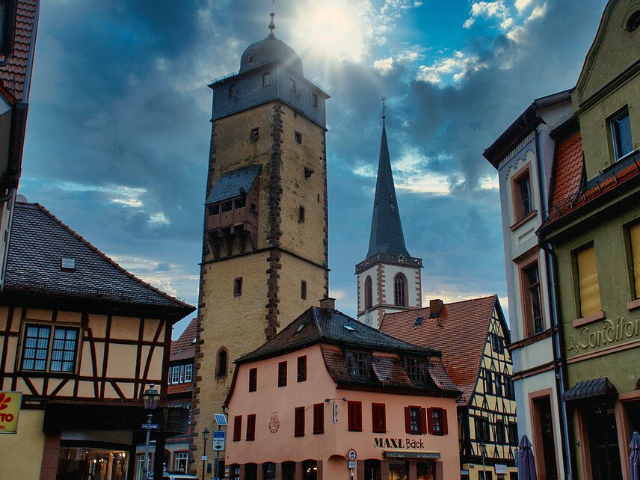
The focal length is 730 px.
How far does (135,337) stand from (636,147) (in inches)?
654

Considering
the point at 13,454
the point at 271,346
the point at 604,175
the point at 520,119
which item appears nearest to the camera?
the point at 604,175

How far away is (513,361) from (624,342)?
533cm

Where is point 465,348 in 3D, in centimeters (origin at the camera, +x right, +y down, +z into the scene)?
(866, 643, 4345)

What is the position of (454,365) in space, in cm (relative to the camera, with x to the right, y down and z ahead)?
(786, 732, 4276)

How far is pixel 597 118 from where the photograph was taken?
47.9 feet

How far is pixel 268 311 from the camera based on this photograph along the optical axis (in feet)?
143

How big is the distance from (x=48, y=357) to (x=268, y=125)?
29.4 meters

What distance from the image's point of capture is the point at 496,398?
4221 centimetres

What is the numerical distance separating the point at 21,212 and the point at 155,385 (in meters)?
8.15

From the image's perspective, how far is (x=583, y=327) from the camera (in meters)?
14.3

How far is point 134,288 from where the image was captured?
24622 millimetres

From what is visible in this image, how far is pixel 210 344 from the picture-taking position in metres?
46.2

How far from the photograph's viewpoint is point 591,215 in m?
13.9

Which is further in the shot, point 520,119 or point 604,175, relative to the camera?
point 520,119

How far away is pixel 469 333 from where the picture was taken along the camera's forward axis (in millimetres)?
44501

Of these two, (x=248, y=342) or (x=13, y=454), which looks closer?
(x=13, y=454)

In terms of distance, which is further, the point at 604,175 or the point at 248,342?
the point at 248,342

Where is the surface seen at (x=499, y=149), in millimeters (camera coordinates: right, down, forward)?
(4713, -2371, 19028)

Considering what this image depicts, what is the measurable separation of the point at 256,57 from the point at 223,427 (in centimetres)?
2763

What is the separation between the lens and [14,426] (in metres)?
13.5

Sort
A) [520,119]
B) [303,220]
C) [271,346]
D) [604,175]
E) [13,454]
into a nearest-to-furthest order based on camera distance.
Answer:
[604,175]
[520,119]
[13,454]
[271,346]
[303,220]

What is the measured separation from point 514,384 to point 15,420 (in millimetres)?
11014
